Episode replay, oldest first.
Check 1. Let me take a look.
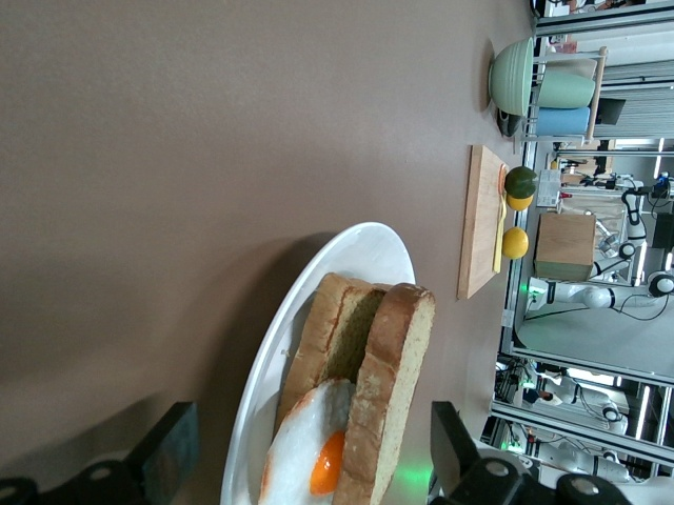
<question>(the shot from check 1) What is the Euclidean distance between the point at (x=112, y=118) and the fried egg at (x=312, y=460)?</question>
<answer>~18 cm</answer>
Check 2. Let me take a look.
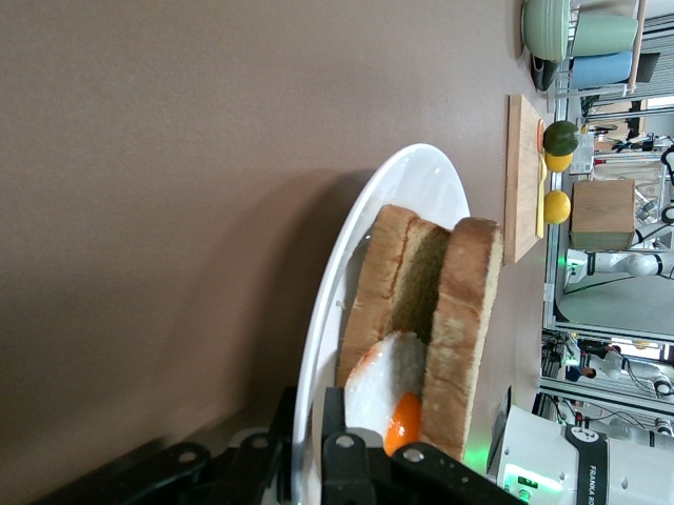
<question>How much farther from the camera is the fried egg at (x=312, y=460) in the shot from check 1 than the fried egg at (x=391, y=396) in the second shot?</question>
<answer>3 cm</answer>
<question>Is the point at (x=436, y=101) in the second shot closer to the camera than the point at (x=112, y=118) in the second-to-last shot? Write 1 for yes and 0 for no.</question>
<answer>0</answer>
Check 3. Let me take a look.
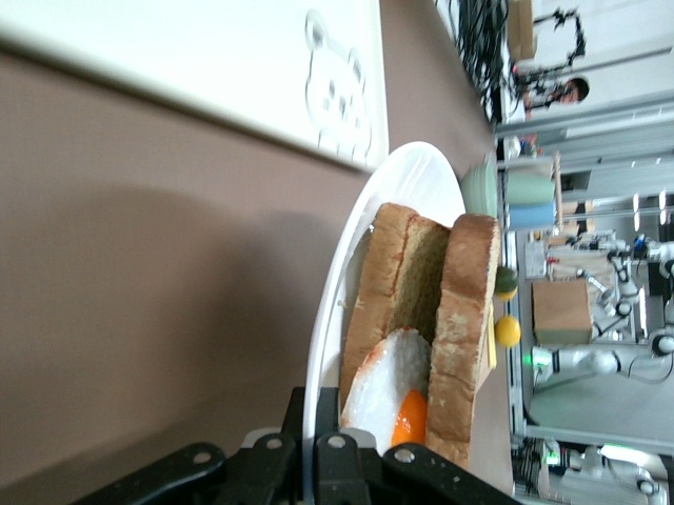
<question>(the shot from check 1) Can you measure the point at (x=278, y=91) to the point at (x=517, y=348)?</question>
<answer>~194 cm</answer>
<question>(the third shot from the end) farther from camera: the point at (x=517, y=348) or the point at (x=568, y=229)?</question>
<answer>the point at (x=568, y=229)</answer>
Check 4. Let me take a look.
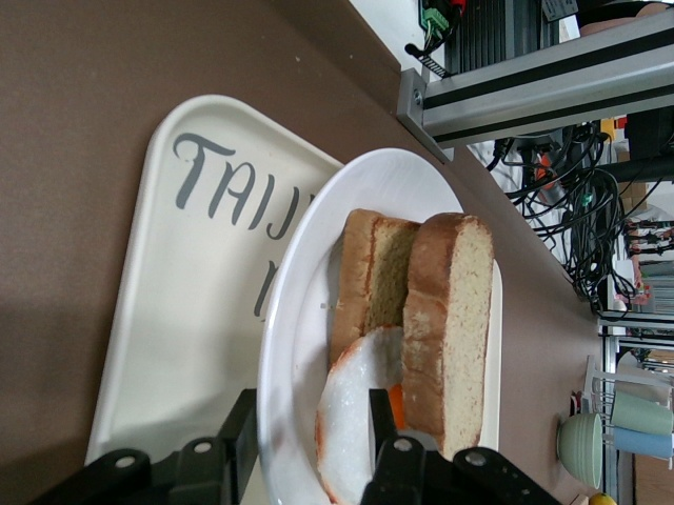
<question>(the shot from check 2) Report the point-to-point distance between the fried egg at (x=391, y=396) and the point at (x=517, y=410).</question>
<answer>~61 cm</answer>
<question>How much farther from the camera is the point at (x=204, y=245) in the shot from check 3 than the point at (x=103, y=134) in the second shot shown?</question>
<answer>10 cm</answer>
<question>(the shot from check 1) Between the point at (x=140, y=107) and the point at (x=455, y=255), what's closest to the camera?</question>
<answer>the point at (x=140, y=107)</answer>
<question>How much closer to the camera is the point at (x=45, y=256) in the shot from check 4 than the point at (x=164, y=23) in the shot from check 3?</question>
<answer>6 cm</answer>
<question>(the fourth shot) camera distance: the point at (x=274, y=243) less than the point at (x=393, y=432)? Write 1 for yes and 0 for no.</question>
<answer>0</answer>
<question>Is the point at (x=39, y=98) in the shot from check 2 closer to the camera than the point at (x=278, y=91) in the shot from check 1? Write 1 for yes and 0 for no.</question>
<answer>1</answer>
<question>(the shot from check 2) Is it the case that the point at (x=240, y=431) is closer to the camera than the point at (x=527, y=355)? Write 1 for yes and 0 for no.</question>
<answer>1</answer>
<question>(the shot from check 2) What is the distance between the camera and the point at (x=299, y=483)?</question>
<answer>~12 cm</answer>
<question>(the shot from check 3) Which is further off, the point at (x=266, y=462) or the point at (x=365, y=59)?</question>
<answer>the point at (x=365, y=59)</answer>
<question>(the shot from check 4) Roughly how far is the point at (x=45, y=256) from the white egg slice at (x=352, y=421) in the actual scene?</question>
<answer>~13 cm</answer>
